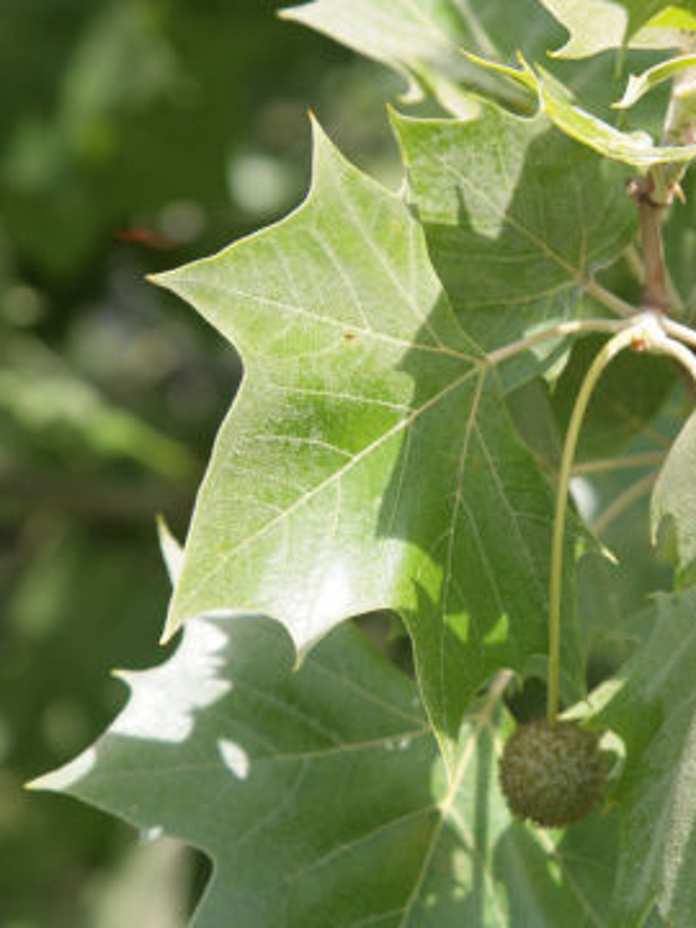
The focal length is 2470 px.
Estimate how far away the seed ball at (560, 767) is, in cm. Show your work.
Endpoints: (498, 773), (608, 773)
Actual span ≈ 2.5 cm
Span in the image = 608 - 498 = 110 px
Distance from the camera = focal length * actual span / span in the image = 2470 * 2.5 / 110 = 56.1 cm
